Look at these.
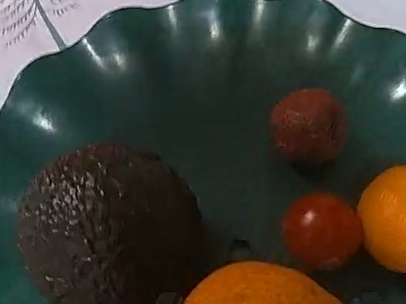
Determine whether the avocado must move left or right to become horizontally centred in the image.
Right.

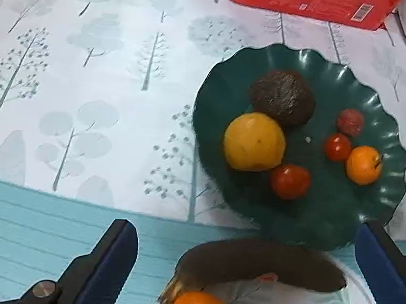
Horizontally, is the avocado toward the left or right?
Right.

